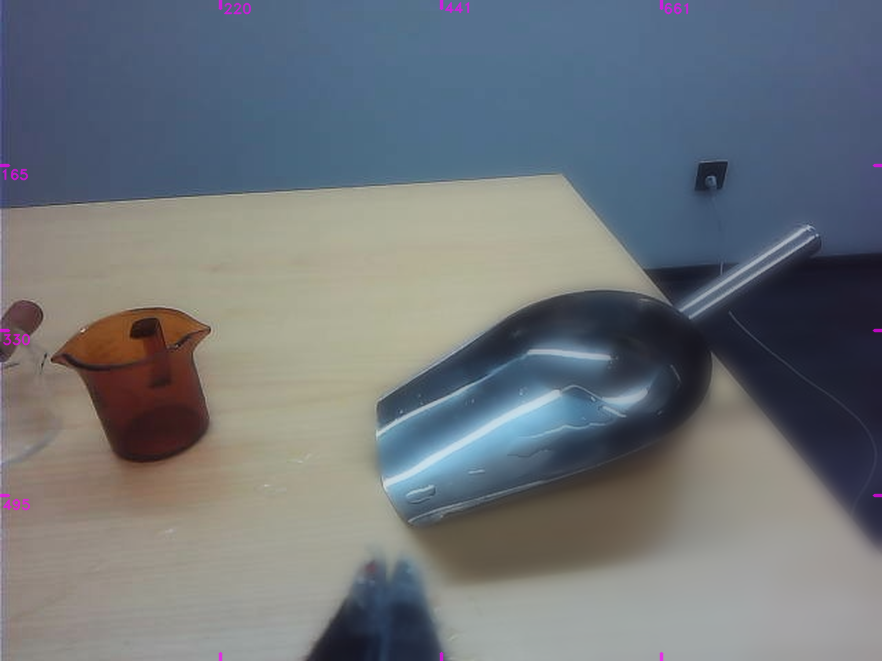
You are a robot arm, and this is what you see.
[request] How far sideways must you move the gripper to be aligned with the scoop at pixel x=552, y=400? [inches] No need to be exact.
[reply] 2 to the right
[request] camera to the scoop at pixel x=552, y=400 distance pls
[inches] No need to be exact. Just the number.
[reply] 13
